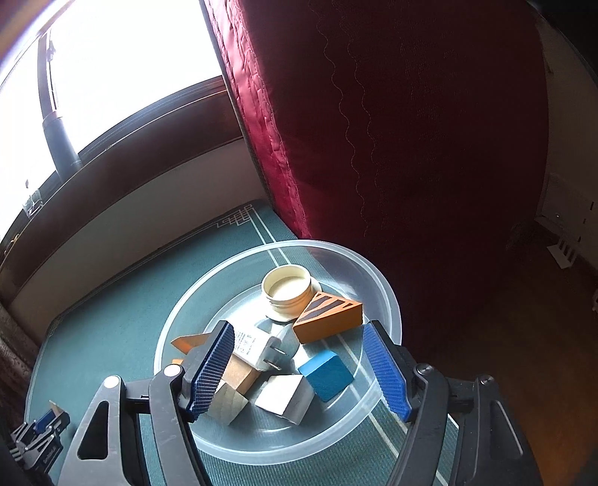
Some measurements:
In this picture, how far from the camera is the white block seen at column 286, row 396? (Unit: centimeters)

12.5 centimetres

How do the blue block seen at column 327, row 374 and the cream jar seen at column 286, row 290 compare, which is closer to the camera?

the blue block

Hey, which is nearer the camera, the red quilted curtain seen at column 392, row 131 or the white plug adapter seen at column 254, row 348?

the white plug adapter

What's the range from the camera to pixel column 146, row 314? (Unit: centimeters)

29.1 centimetres

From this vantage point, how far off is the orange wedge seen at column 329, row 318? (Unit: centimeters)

18.0 centimetres

